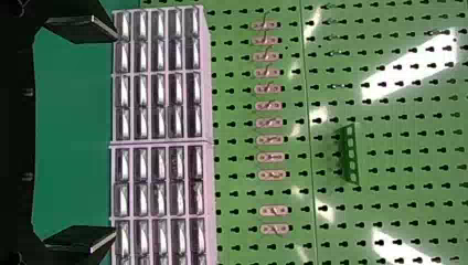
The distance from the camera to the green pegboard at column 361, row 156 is 610 millimeters.
